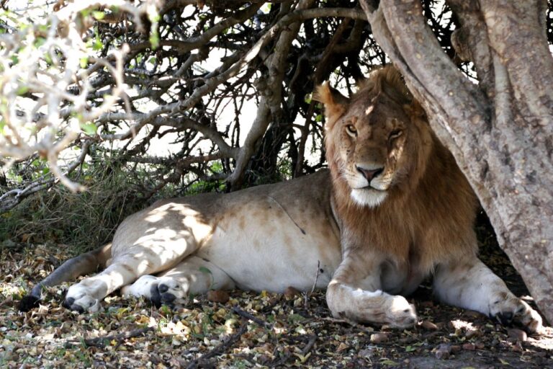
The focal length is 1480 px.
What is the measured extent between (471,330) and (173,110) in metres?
3.09

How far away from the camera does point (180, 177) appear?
43.8 ft

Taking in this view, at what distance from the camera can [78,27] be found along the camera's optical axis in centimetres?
506

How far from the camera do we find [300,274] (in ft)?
36.0

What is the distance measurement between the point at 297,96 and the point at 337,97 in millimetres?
3639

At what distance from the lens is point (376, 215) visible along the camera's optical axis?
32.8 ft

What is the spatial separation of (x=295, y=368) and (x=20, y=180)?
231 inches

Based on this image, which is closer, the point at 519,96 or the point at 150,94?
the point at 519,96

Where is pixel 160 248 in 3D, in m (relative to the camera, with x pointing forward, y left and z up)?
(10.87, 0.85, -0.47)

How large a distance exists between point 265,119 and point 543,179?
633 centimetres

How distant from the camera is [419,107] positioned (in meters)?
9.56

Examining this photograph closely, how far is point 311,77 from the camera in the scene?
13.0m

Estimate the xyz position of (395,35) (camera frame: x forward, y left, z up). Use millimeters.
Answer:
(7145, -576, 719)

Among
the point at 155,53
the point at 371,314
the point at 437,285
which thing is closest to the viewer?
the point at 371,314

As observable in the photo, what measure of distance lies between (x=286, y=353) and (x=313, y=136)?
6550 millimetres

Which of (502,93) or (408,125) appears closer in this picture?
(502,93)

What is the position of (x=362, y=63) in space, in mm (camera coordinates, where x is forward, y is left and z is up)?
(13859, -807, 1131)

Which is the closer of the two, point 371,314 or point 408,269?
point 371,314

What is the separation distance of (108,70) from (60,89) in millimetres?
7383

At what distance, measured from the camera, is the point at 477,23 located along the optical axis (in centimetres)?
721

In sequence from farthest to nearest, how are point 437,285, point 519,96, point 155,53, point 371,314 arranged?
point 155,53
point 437,285
point 371,314
point 519,96

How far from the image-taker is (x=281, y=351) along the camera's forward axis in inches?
309

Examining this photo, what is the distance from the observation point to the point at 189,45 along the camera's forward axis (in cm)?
1074
